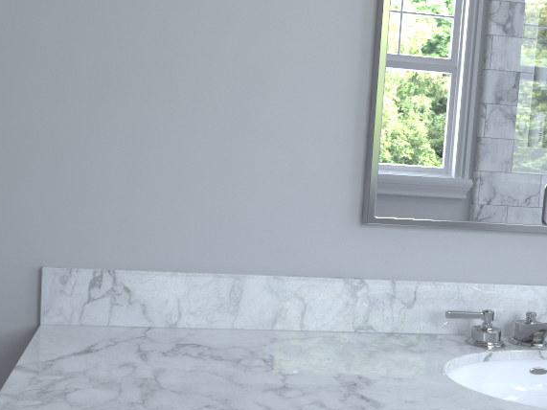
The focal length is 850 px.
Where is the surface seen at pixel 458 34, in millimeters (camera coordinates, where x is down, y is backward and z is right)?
(-339, -1678, 367)

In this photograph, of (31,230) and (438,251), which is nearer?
(31,230)

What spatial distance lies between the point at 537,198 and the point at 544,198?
0.05 ft

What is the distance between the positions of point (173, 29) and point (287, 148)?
0.31m

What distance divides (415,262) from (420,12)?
1.64ft

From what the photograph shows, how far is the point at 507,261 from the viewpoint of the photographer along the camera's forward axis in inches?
69.3

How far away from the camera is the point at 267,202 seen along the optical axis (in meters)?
1.68

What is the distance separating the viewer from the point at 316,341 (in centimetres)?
161

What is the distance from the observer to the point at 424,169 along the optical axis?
66.6 inches

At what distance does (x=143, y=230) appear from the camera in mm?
1654

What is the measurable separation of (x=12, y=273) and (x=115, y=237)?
7.9 inches

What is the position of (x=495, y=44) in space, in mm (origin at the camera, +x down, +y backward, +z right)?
(-321, -1689, 445)

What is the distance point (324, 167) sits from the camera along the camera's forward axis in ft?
5.55

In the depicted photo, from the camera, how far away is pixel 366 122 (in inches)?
66.7

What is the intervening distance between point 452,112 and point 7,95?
2.79 feet

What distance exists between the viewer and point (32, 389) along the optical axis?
122 centimetres

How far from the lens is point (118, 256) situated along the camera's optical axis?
5.42ft

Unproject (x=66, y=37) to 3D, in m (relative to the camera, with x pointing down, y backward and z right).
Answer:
(-0.31, -1.61, -0.38)

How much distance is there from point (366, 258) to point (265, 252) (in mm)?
207
